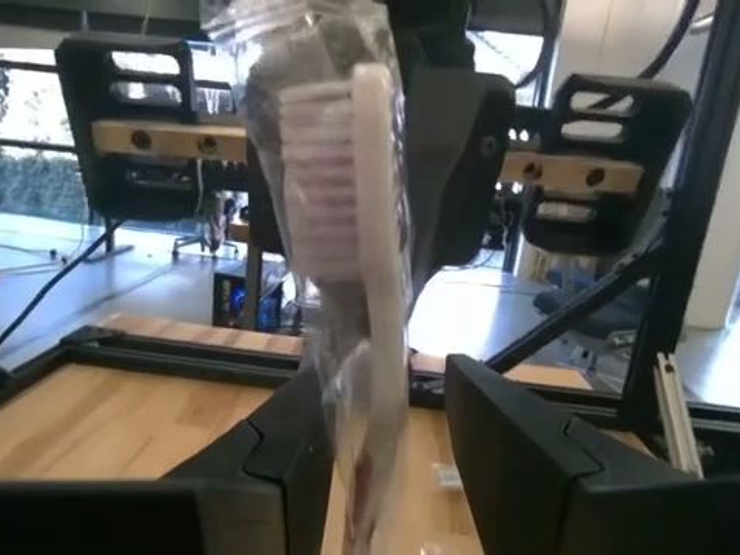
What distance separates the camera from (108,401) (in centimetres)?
54.7

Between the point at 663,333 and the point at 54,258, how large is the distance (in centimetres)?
439.5

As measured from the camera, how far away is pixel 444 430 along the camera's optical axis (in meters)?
0.573

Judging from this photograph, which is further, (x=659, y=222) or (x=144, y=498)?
(x=659, y=222)

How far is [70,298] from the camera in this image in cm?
317.0

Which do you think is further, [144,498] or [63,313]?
[63,313]

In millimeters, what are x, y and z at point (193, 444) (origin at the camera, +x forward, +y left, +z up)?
(489, 176, -167)

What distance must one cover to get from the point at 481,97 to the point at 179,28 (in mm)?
4706

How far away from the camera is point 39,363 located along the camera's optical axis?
1.902 feet

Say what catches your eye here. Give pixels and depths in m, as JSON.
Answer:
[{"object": "wrapped handle", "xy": [370, 417], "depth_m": 0.083}]

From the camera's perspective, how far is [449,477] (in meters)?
0.482

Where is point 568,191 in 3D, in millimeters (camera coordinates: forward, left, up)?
(166, -64, 28)

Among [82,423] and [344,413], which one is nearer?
[344,413]

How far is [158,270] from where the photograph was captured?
12.995 ft

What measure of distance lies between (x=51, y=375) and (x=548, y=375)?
25.81 inches

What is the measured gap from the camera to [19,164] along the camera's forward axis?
430.3 cm

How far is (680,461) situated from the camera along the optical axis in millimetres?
533

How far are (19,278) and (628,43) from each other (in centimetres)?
486.0
